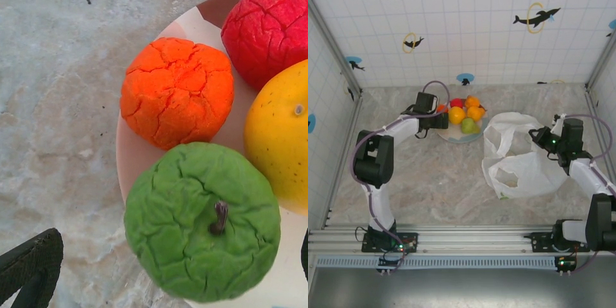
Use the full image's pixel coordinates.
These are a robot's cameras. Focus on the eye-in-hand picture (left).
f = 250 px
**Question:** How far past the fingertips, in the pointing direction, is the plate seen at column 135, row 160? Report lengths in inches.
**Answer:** ~2.6 in

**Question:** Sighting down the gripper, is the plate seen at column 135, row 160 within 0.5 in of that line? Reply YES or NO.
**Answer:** NO

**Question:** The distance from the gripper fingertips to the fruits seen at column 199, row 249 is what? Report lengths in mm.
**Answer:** ~7 mm

